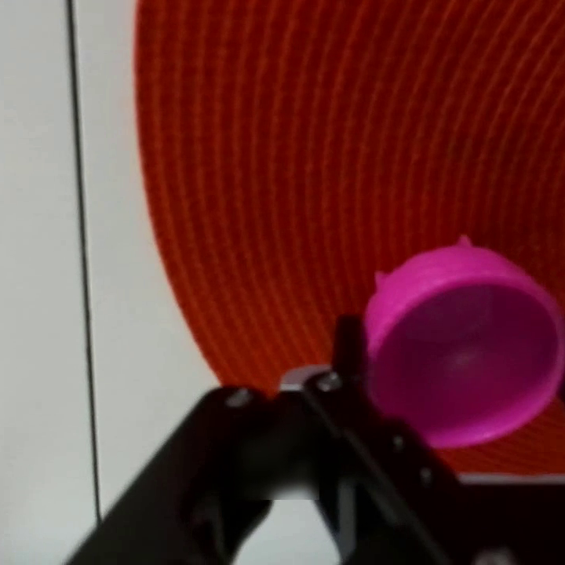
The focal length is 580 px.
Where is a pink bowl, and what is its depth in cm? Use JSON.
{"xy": [465, 322], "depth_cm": 17.8}
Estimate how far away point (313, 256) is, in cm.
16.9
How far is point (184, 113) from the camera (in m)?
0.14
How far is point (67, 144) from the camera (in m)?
0.15
